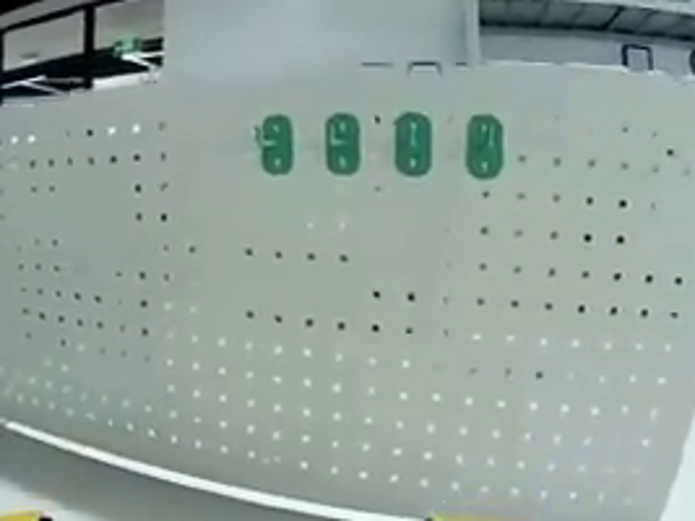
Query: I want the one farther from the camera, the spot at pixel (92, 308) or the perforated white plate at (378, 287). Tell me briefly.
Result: I'd go with the spot at pixel (92, 308).
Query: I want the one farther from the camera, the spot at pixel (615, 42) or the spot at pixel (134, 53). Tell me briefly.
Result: I'd go with the spot at pixel (134, 53).
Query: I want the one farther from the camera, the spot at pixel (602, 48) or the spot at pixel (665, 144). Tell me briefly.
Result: I'd go with the spot at pixel (602, 48).
